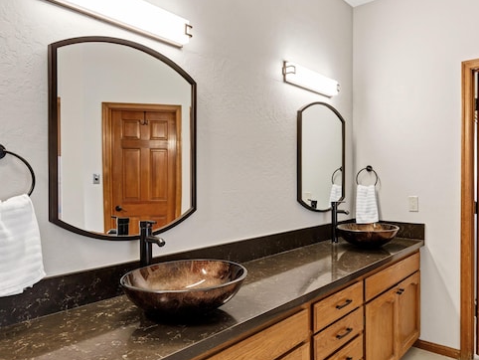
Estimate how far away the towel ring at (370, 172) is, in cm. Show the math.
Edges: (354, 178), (379, 178)
Real size ≈ 20.2 cm
Apparent size = 379 - 354 = 25 px
Focal length ≈ 370 px
Depth = focal length · real size / apparent size = 370 · 20.2 / 25 = 299.0 cm
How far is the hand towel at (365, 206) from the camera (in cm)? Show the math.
Edges: (366, 185), (367, 223)
Real size ≈ 30.8 cm
Apparent size = √((367 - 366)² + (223 - 185)²) = 38 px
Depth = focal length · real size / apparent size = 370 · 30.8 / 38 = 299.9 cm
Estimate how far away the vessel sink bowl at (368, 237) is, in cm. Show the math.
Edges: (336, 231), (398, 231)
Real size ≈ 39.8 cm
Apparent size = 398 - 336 = 62 px
Depth = focal length · real size / apparent size = 370 · 39.8 / 62 = 237.5 cm
